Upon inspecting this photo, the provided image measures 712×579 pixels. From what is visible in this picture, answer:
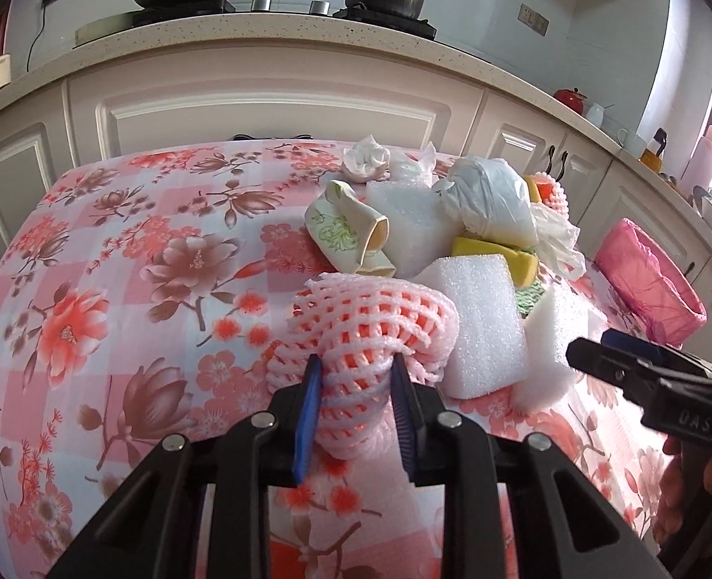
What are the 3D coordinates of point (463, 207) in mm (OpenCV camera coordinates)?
(78, -59, 203)

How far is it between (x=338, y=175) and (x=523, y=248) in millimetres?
237

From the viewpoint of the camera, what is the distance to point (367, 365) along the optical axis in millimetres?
115

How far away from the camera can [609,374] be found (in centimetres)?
11.1

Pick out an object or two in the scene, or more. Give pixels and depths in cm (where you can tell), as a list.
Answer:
- pink foam net [372,330]
- floral tablecloth [114,272]: 18.9 cm

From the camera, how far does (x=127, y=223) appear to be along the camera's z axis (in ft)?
0.76

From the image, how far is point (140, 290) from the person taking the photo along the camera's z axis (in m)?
0.18

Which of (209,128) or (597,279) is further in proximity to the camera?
(209,128)

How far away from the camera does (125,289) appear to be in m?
0.18

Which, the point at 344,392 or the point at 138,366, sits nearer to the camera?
the point at 344,392

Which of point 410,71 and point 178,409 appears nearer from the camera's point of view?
point 178,409

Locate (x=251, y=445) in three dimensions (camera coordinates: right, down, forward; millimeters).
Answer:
(-27, 40, 66)

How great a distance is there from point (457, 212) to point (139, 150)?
0.49 m

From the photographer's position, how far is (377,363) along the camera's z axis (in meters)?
0.12

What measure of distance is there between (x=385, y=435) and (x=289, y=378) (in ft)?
0.19

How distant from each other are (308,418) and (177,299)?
153mm

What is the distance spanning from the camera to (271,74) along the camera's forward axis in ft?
1.16

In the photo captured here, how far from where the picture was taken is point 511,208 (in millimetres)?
193
